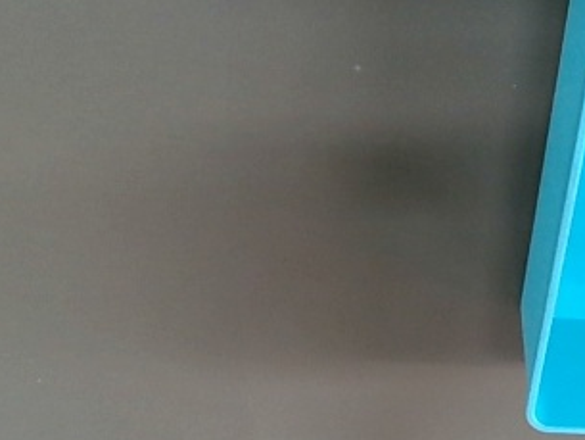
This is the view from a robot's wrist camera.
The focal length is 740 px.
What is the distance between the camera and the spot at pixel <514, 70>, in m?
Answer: 0.410 m
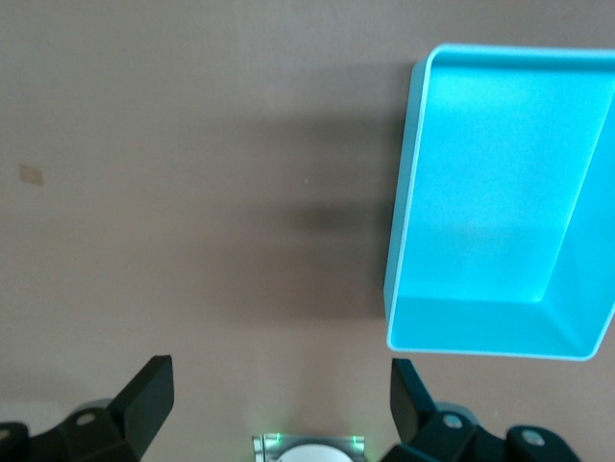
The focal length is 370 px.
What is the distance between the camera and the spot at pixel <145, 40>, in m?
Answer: 0.404 m
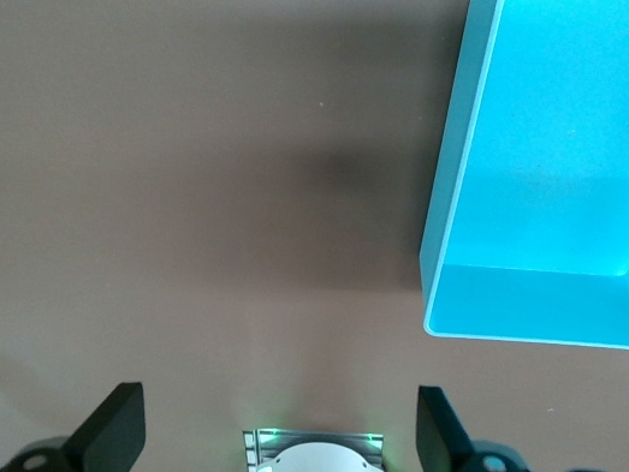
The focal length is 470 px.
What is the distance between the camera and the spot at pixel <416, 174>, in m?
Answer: 0.443 m
